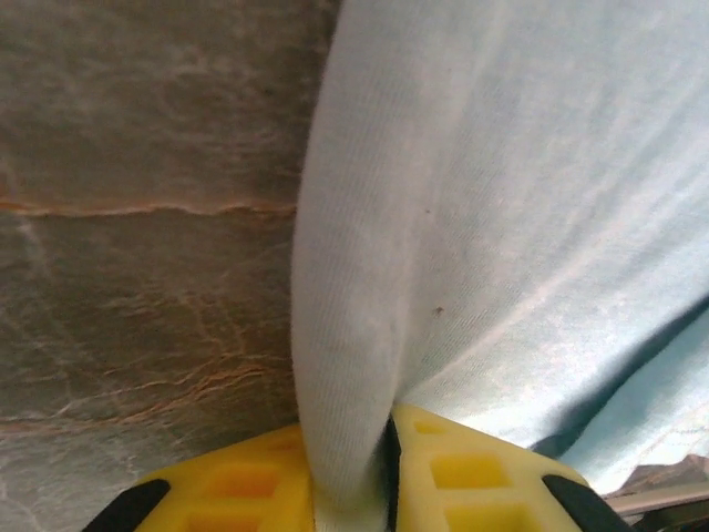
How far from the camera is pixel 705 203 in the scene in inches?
3.22

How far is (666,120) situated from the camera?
6.6 cm

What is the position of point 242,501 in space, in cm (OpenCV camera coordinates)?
(-1.4, 3.1, 5.7)

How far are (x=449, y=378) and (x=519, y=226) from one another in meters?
0.036

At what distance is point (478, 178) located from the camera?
0.062 m

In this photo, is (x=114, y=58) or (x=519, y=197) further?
(x=519, y=197)

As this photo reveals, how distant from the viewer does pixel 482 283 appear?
0.075 metres

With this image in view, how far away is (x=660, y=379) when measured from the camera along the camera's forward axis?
0.376 ft

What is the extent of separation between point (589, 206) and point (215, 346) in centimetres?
6.6

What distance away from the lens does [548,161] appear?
64mm

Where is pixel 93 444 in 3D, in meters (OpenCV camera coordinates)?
(-0.045, 0.031, 0.076)

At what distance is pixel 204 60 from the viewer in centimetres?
4.3

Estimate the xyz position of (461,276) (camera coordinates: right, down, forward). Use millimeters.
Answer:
(19, 2, 73)

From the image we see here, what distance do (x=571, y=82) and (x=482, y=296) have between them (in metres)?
0.036

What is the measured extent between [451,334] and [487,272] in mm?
14

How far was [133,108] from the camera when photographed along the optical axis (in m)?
0.044

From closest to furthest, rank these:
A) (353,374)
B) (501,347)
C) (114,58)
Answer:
(114,58), (353,374), (501,347)

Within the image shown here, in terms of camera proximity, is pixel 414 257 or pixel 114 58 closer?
pixel 114 58

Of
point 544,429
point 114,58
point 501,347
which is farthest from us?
point 544,429

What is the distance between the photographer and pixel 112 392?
0.069m

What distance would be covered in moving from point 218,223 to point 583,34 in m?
0.051

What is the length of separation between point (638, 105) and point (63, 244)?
0.080 metres

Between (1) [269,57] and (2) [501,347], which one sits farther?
(2) [501,347]
